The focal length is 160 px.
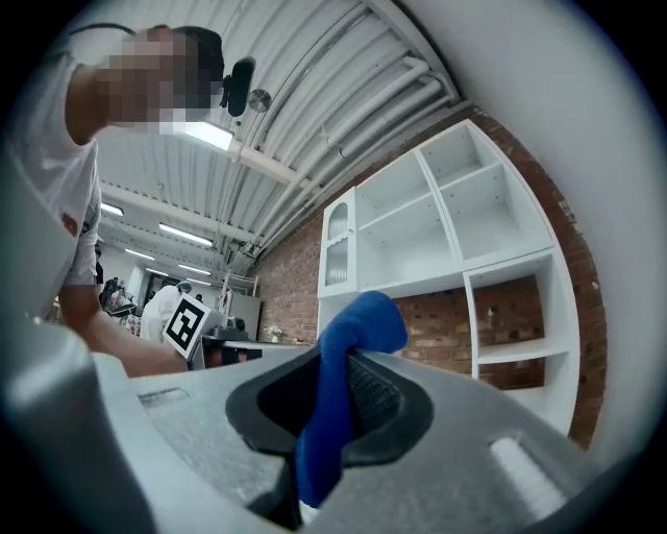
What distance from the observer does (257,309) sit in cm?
250.1

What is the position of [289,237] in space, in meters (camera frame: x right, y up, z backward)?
(-0.745, 0.448, -2.516)

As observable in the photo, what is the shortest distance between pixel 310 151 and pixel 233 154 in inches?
33.98

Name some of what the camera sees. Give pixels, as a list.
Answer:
- white coat (166, 306)

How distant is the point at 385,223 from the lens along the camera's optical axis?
0.738m

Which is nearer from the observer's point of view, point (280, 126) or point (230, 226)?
point (280, 126)

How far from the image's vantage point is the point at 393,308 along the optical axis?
121mm

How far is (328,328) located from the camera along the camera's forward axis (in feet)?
0.350

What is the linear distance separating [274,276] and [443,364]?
8.040 feet

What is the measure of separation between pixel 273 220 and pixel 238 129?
1345 mm

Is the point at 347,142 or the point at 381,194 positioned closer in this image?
the point at 381,194

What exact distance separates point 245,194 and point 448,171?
262.4 centimetres

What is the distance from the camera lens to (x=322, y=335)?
10.5cm

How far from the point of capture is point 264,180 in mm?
1995

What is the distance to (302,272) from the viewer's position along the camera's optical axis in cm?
182.6

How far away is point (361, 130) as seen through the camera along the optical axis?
3.760 feet

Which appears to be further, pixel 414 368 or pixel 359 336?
pixel 359 336

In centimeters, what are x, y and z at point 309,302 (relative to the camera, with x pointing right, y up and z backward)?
(-25.7, -38.6, -155.0)
